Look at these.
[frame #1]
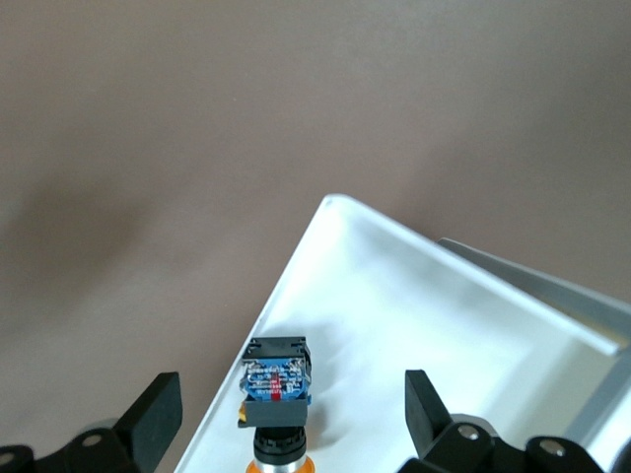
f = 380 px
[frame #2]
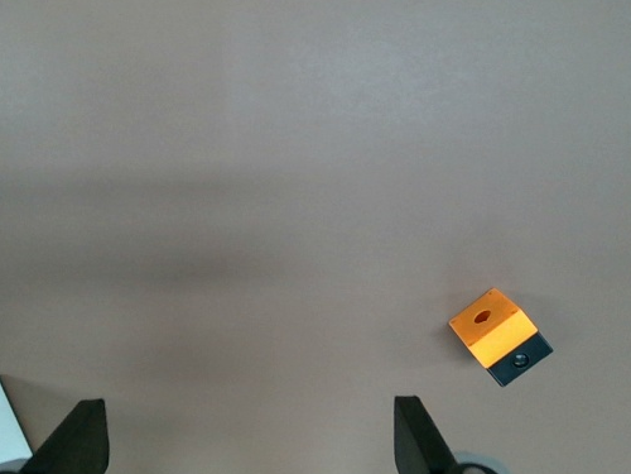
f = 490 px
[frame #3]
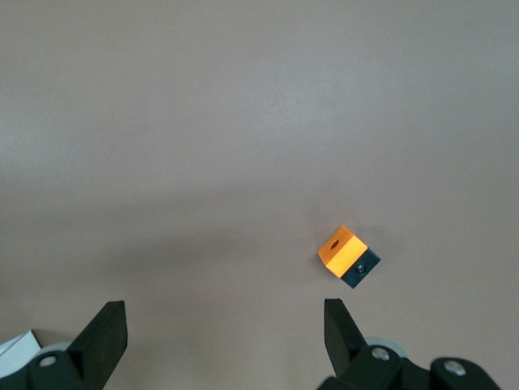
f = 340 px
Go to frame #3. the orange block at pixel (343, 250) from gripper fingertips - 0.441 m
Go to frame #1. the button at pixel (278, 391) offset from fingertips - left: 0.012 m, down: 0.035 m and forward: 0.051 m
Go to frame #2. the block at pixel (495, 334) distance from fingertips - 0.448 m
